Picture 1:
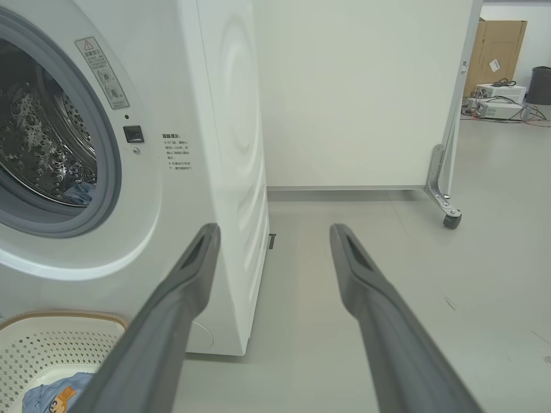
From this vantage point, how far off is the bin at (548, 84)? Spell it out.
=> eighty-four inches
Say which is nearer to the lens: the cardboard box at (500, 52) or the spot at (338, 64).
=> the spot at (338, 64)
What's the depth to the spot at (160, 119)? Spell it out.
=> twelve inches
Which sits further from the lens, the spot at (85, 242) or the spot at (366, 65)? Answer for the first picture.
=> the spot at (366, 65)
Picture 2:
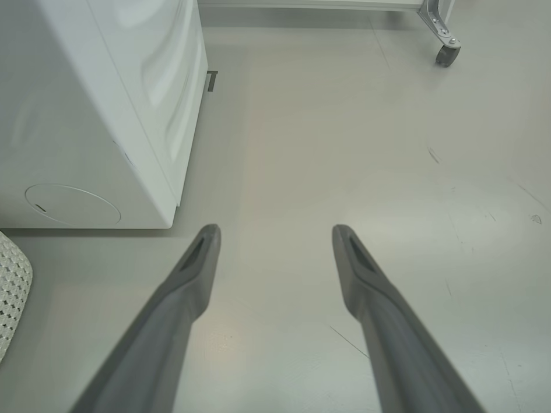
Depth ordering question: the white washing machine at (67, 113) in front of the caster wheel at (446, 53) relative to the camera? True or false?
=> true
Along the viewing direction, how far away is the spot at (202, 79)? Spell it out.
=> twenty-three inches
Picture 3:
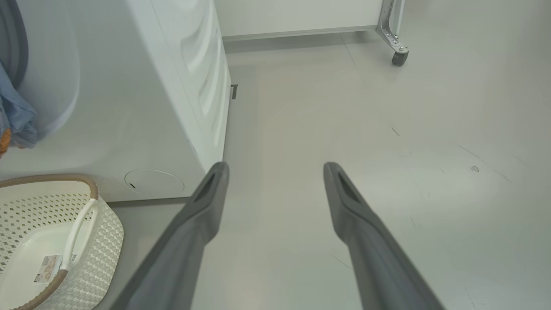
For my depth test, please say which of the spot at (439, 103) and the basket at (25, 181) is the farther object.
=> the spot at (439, 103)
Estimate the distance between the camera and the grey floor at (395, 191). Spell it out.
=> twenty-one inches
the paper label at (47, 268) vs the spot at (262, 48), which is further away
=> the spot at (262, 48)
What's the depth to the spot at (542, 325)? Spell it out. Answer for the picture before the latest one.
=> fifteen inches
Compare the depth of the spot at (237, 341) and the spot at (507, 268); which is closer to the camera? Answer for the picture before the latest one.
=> the spot at (237, 341)
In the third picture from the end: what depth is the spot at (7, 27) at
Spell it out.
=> eleven inches
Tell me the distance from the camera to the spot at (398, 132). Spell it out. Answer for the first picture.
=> thirty-eight inches
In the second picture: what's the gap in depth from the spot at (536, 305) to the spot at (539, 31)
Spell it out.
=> nineteen inches
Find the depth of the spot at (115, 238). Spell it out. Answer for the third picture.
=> seventeen inches
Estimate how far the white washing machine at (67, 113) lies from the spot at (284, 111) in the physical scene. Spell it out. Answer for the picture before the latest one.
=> seventeen inches
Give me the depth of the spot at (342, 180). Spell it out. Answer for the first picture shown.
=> forty-one inches
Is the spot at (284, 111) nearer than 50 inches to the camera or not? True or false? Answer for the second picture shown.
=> true
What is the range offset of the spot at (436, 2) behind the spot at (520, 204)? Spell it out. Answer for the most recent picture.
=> twenty-nine inches
